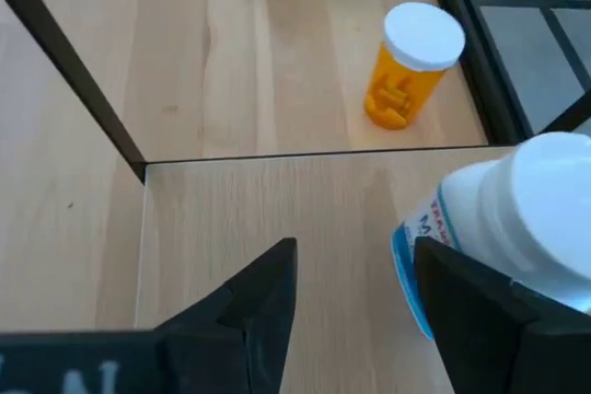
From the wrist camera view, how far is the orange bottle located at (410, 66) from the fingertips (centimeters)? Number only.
12
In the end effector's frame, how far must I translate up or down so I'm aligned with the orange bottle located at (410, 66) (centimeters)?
up by 5
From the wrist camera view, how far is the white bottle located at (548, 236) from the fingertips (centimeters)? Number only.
5
